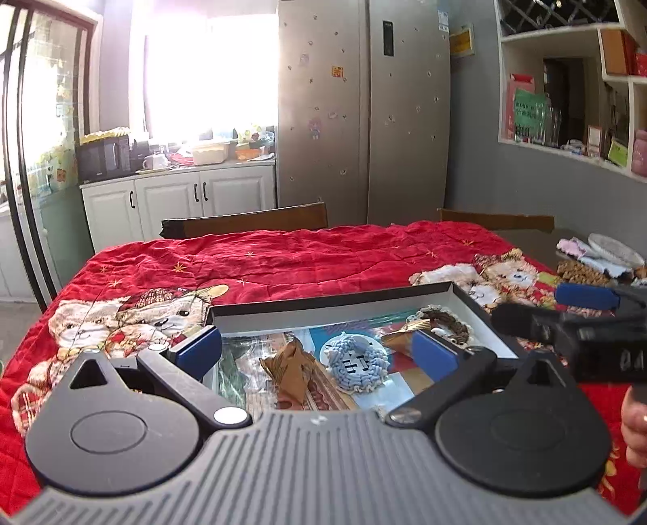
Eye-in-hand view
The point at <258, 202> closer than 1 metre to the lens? No
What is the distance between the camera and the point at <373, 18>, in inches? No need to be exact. About 45 inches.
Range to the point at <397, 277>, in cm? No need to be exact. The depth is 48 centimetres.
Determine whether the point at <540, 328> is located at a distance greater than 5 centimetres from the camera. Yes
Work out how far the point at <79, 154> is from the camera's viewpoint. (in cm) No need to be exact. About 148 centimetres.
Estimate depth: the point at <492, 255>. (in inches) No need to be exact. Around 22 inches.
